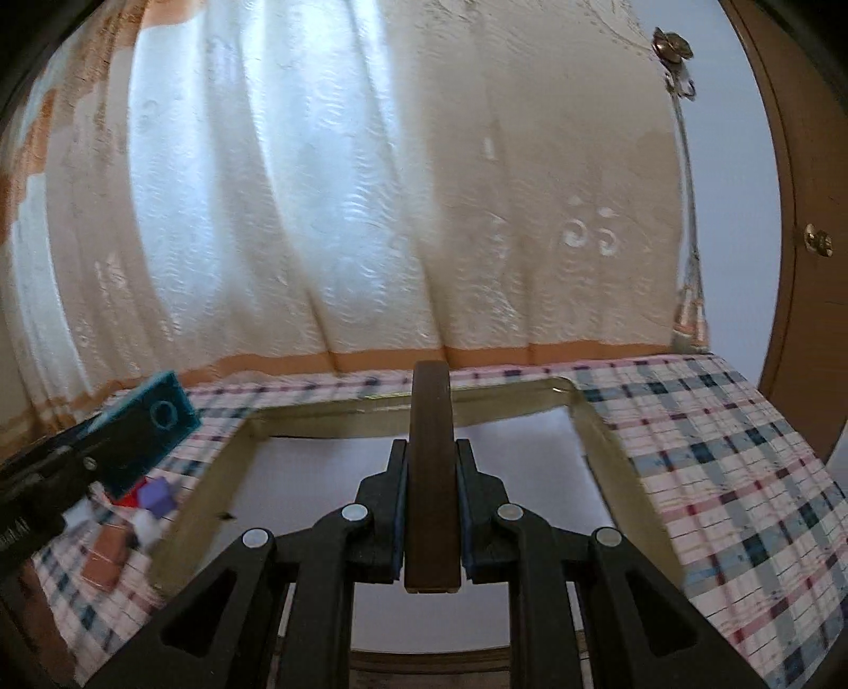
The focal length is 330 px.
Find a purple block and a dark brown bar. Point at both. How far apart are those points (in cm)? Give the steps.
Purple block: at (163, 505), depth: about 20.8 cm
Dark brown bar: at (431, 453), depth: about 10.7 cm
Difference in the image plane: about 26.9 cm
Depth difference = 20.8 - 10.7 = 10.1 cm
Straight-line distance = sqrt(difference in the image plane^2 + depth difference^2) = sqrt(26.9^2 + 10.1^2) = 28.7 cm
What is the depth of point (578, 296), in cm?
33.0
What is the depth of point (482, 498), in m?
0.09
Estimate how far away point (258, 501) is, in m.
0.22
